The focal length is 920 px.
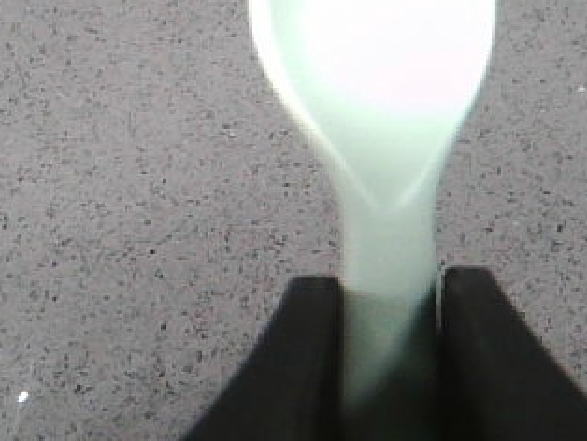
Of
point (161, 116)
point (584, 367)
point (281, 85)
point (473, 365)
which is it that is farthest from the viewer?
point (161, 116)

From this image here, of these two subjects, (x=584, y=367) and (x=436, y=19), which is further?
(x=584, y=367)

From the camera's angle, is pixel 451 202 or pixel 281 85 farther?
pixel 451 202

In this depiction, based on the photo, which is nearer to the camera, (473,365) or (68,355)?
(473,365)

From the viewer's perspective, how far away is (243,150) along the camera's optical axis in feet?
1.421

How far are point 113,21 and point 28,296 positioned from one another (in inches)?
5.29

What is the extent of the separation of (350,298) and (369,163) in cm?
1.7

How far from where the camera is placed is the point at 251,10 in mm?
118

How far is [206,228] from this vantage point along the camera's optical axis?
423 mm

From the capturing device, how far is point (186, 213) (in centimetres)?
42.5

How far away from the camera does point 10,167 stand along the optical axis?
432 mm

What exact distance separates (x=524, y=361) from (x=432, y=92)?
40mm

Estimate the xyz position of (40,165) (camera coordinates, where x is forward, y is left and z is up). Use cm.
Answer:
(43.2, 11.3, 2.6)

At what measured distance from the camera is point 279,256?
0.420 metres

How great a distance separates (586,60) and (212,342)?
224 millimetres

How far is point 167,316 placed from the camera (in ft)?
1.356

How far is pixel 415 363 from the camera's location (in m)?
0.114

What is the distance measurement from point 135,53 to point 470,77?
34.7 cm

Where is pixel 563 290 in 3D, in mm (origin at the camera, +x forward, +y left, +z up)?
(414, -121, -32)

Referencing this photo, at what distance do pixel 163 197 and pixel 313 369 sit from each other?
340mm

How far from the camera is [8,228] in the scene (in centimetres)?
42.4

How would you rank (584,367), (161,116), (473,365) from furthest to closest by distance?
(161,116) → (584,367) → (473,365)

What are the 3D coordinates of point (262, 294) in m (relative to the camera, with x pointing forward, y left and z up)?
(0.415, 0.013, -0.032)
